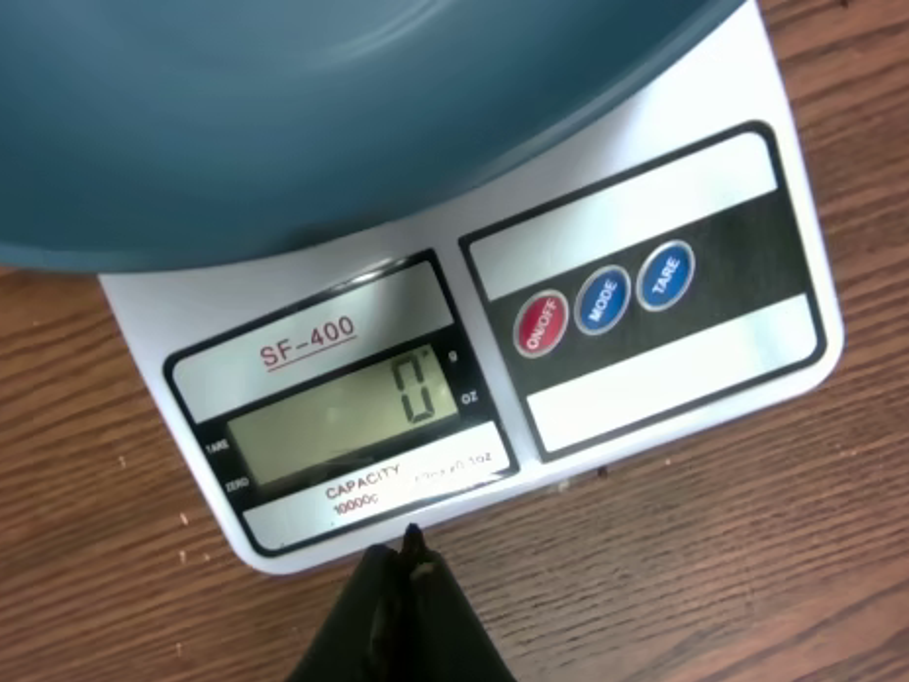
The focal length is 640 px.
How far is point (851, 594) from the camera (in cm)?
16.3
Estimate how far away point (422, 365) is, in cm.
14.5
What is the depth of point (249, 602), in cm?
17.5
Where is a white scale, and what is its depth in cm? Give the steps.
Pixel: (402, 371)
Edge pixels: (181, 449), (808, 183)
Apparent size = √((808 − 181)² + (449 − 183)²) = 681 px
Actual size ≈ 15.1 cm
Distance from the camera = focal length × actual size / apparent size = 640 × 15.1 / 681 = 14.2 cm
